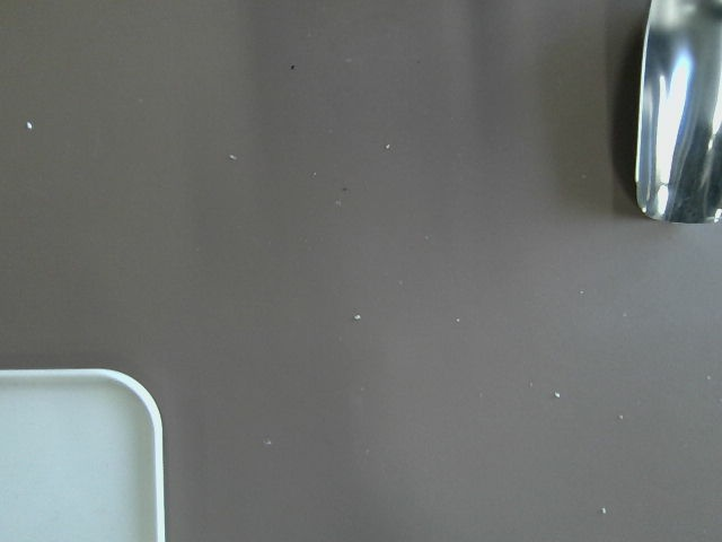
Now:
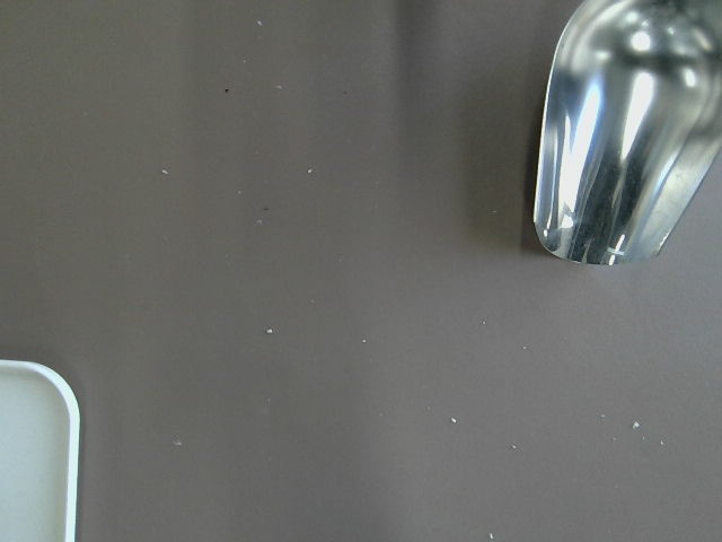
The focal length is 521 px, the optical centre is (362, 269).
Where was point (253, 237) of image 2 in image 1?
[333, 220]
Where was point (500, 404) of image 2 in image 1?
[603, 375]
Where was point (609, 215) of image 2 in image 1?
[703, 173]
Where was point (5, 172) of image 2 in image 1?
[61, 168]
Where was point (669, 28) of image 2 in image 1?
out of view
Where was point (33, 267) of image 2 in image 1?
[99, 267]
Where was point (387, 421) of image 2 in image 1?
[487, 402]
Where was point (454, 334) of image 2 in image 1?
[550, 306]
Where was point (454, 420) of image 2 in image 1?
[557, 395]
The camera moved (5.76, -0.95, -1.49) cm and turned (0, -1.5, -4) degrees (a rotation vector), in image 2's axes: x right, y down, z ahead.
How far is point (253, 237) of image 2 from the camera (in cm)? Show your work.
Same point in image 1: (333, 220)
Lens distortion: small
Without the rotation = (333, 220) rotated by (0, 1.5, 4) degrees = (350, 219)
Parallax in x = 350 - 253 = 97 px
Pixels from centre = 350 - 362 = -12 px
Depth = (focal length × move right - pixels from centre × move ahead) / parallax = (521 × 5.76 - (-12) × (-1.49)) / 97 = (3000.96 - 17.88) / 97 = 2983.08 / 97 = 30.8 cm
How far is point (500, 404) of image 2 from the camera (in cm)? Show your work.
Same point in image 1: (603, 375)
Lens distortion: small
Without the rotation = (603, 375) rotated by (0, 1.5, 4) degrees = (612, 394)
Parallax in x = 612 - 500 = 112 px
Pixels from centre = 612 - 362 = 250 px
Depth = (focal length × move right - pixels from centre × move ahead) / parallax = (521 × 5.76 - 250 × (-1.49)) / 112 = (3000.96 - (-372.5)) / 112 = 3373.46 / 112 = 30.1 cm
